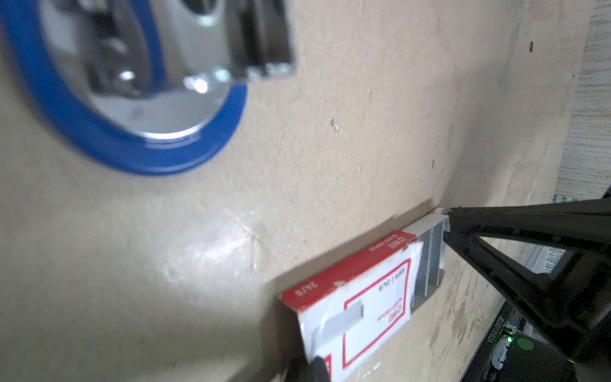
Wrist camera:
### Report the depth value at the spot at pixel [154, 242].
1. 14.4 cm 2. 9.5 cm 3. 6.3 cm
3

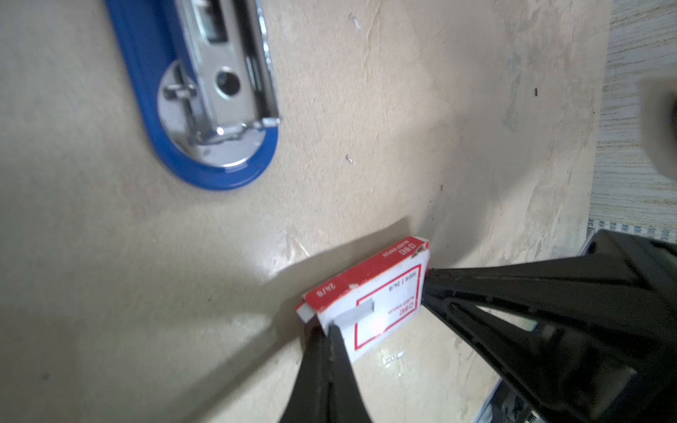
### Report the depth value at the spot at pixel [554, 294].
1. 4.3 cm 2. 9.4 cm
2

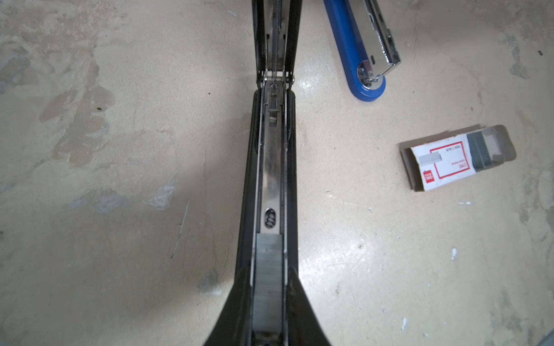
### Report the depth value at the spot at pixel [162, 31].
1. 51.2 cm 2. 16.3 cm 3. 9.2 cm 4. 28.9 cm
2

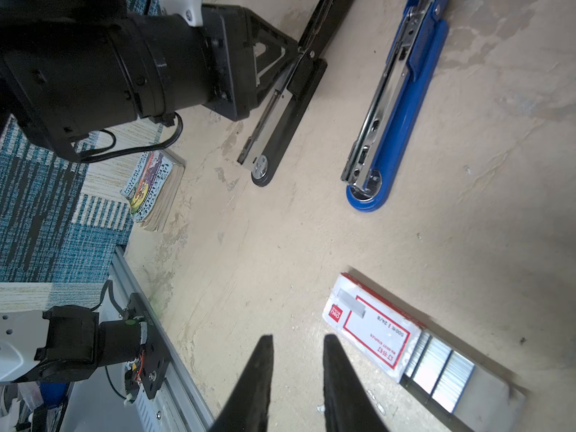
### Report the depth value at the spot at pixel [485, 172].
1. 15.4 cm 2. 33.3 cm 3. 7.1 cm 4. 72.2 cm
1

